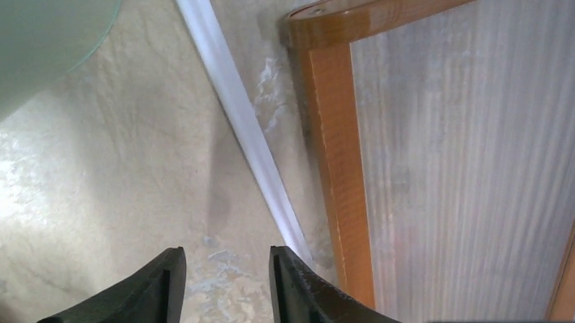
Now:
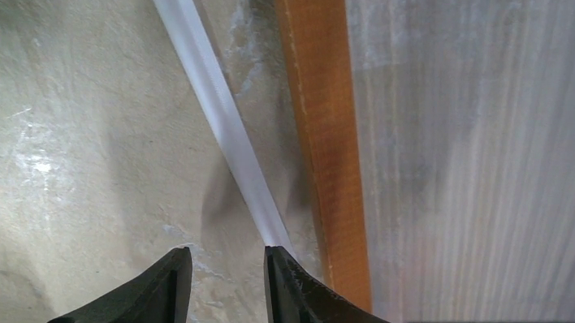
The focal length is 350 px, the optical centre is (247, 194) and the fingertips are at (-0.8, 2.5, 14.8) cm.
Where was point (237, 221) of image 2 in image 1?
[264, 228]
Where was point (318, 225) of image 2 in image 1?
[333, 226]
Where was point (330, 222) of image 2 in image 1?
[343, 224]
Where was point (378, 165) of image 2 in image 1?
[374, 175]
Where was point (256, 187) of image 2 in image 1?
[279, 198]
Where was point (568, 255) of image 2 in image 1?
[517, 233]
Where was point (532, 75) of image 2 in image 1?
[482, 102]
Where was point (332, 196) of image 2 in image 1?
[344, 204]
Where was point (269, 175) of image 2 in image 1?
[289, 189]
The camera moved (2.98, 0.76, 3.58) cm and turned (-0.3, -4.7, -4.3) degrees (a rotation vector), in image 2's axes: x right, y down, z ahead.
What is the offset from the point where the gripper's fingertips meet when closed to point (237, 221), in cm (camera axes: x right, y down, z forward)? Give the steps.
Match in image 1: (264, 228)
Lens distortion: small
Without the rotation = (264, 228) rotated by (0.3, 4.7, 4.3) degrees = (290, 229)
Disparity in x = 290 - 237 = 53 px
Pixels from centre = 290 - 247 = 43 px
Depth = (focal length * move right - pixels from centre * move ahead) / disparity = (350 * 2.98 - 43 * 3.58) / 53 = (1043 - 153.94) / 53 = 889.06 / 53 = 16.8 cm
Right of the camera = (x - centre x) * depth / focal length = (237 - 247) * 16.8 / 350 = -0.5 cm
Down from the camera = (y - centre y) * depth / focal length = (221 - 194) * 16.8 / 350 = 1.3 cm
From the fingertips = (right, down, depth) - fingertips = (-0.5, 1.3, 16.8) - (-0.8, 2.5, 14.8) = (0.3, -1.2, 2.0) cm
Between the fingers? no
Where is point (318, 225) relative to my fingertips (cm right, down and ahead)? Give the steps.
Match in image 1: (333, 226)
Lens distortion: small
Without the rotation = (333, 226) rotated by (0.3, 4.7, 4.3) degrees = (361, 232)
Disparity in x = 361 - 318 = 43 px
Pixels from centre = 361 - 247 = 114 px
Depth = (focal length * move right - pixels from centre * move ahead) / disparity = (350 * 2.98 - 114 * 3.58) / 43 = (1043 - 408.12) / 43 = 634.88 / 43 = 14.8 cm
Right of the camera = (x - centre x) * depth / focal length = (318 - 247) * 14.8 / 350 = 3.0 cm
Down from the camera = (y - centre y) * depth / focal length = (225 - 194) * 14.8 / 350 = 1.3 cm
From the fingertips = (right, down, depth) - fingertips = (3.0, 1.3, 14.8) - (-0.8, 2.5, 14.8) = (3.8, -1.2, 0.0) cm
Between the fingers? maybe
